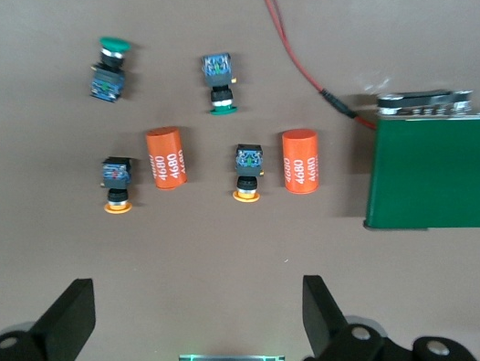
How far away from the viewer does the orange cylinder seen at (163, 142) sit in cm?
It's 47.2 centimetres away.
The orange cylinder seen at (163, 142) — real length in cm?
Roughly 8.4 centimetres at its longest.
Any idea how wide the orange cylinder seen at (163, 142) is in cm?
4.6 centimetres or so.
